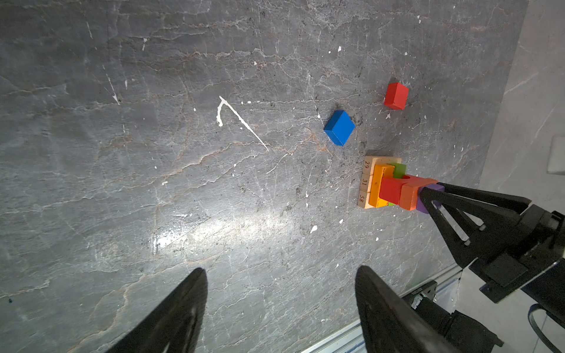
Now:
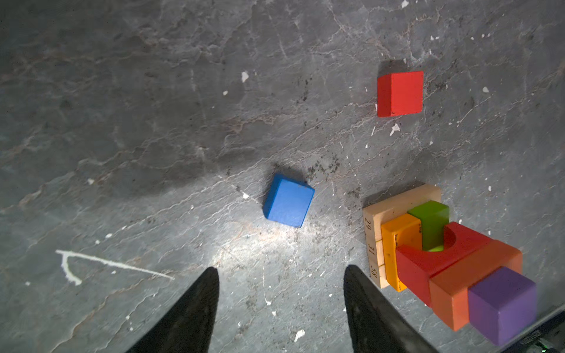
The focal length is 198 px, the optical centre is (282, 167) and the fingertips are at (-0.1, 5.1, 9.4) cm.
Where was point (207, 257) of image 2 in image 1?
[289, 145]
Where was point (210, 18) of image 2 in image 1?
[336, 11]
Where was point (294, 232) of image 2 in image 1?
[332, 152]
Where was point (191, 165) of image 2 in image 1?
[302, 83]
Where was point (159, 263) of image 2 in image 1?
[265, 135]
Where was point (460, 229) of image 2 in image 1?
[411, 176]
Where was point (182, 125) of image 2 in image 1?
[306, 57]
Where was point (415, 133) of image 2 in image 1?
[395, 124]
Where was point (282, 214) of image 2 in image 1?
[336, 135]
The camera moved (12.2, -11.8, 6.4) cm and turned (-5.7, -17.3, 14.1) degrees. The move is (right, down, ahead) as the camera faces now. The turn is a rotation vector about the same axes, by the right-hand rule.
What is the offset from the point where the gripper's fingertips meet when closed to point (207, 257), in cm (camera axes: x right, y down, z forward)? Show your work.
Match in image 1: (289, 145)
Lens distortion: small
With the camera's turn undone = (289, 145) rotated by (5.7, 17.3, -14.1) degrees = (343, 114)
Parallax in y = 114 - 257 = -143 px
Pixels from centre = 114 - 167 = -53 px
Depth = (focal length * move down - pixels from centre * move ahead) / parallax = (198 * (-11.8) - (-53) * 6.4) / (-143) = (-2336.4 - (-339.2)) / (-143) = -1997.2 / (-143) = 14.0 cm
Right of the camera ≈ -5.3 cm
Down from the camera ≈ 6.0 cm
Offset = (right, down, depth) - fingertips = (-5.3, 6.0, 14.0) - (-0.1, 5.1, 9.4) = (-5.2, 0.9, 4.6) cm
Would the fingertips close on that exact spot? no
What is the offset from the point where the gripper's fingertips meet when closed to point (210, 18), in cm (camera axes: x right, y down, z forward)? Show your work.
Match in image 1: (336, 11)
Lens distortion: small
With the camera's turn undone = (336, 11) rotated by (5.7, 17.3, -14.1) degrees = (363, -64)
Parallax in x = 363 - 210 = 153 px
Pixels from centre = 363 - 282 = 81 px
Depth = (focal length * move right - pixels from centre * move ahead) / parallax = (198 * 12.2 - 81 * 6.4) / 153 = (2415.6 - 518.4) / 153 = 1897.2 / 153 = 12.4 cm
Right of the camera ≈ -4.5 cm
Down from the camera ≈ -8.7 cm
Offset = (right, down, depth) - fingertips = (-4.5, -8.7, 12.4) - (-0.1, 5.1, 9.4) = (-4.4, -13.8, 3.0) cm
Would the fingertips close on that exact spot? no
